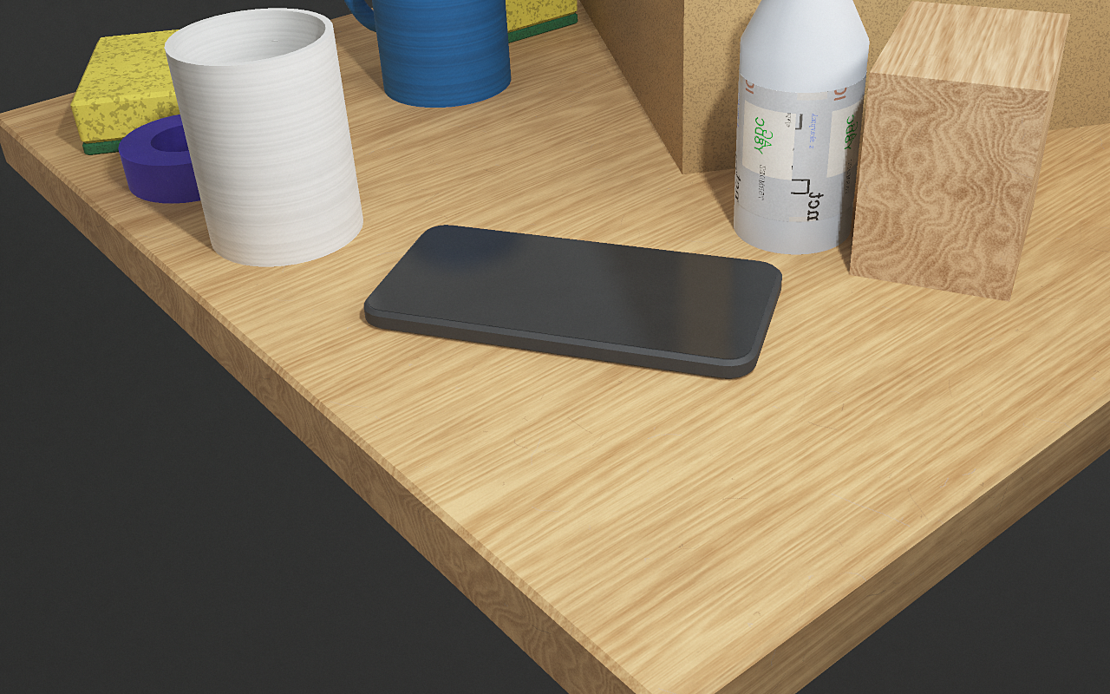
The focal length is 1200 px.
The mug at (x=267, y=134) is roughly 0.064 metres across.
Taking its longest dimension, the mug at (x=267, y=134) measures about 0.109 metres.
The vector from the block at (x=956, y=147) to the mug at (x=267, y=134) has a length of 0.258 metres.
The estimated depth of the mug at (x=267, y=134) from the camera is 0.467 metres.
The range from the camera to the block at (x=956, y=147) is 0.425 metres.
